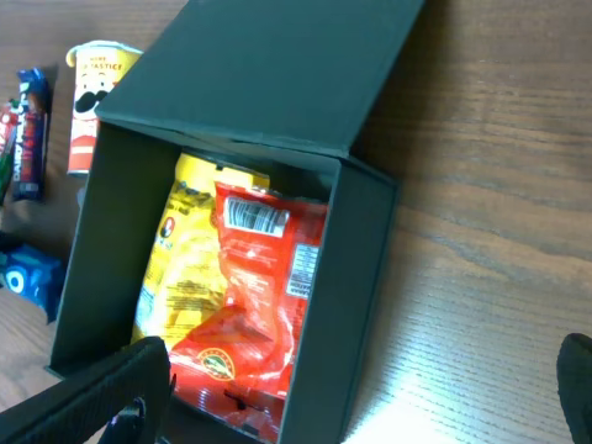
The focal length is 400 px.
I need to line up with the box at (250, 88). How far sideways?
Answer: Left: 6.4 centimeters.
